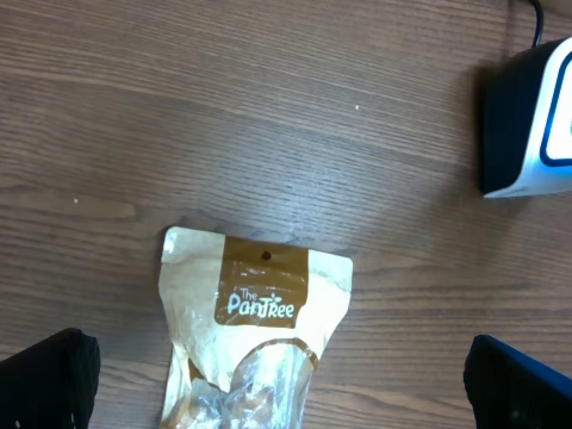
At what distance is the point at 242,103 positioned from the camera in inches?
12.38

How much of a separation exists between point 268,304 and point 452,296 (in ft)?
0.589

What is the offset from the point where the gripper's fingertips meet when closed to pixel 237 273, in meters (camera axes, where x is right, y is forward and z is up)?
(-0.033, 0.191, -0.010)

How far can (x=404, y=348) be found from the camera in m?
0.349

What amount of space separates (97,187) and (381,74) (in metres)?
0.254

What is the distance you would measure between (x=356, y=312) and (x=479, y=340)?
25.4 centimetres

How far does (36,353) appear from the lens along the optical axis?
0.076 meters

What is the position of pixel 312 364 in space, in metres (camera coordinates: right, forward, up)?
(0.021, 0.309, -0.120)

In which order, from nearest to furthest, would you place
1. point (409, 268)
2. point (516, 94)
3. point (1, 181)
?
point (1, 181), point (516, 94), point (409, 268)

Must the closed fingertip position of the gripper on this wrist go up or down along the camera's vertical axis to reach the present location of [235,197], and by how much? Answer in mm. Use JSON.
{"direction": "up", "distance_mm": 48}

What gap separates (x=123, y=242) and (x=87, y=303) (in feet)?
0.178

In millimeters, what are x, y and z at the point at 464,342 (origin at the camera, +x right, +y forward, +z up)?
(165, 361, -119)

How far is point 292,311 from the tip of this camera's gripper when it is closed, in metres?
0.205

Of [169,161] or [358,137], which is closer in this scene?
[169,161]

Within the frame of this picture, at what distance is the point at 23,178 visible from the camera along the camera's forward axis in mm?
284

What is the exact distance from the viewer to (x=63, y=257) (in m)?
0.291

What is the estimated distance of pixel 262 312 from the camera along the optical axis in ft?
0.934

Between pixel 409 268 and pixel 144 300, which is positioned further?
pixel 409 268

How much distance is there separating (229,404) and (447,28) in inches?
14.41

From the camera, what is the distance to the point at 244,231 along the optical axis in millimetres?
317

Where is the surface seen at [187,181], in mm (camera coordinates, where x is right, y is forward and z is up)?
(-79, 308, 26)

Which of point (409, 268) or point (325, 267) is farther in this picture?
point (409, 268)

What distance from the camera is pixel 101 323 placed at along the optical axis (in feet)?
0.977

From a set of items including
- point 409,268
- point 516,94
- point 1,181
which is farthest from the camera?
point 409,268

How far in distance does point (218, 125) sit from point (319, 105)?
8.7 centimetres

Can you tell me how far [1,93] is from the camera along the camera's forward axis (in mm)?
279

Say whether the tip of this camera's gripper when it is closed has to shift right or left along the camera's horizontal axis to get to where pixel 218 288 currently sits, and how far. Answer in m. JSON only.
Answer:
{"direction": "left", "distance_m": 0.046}
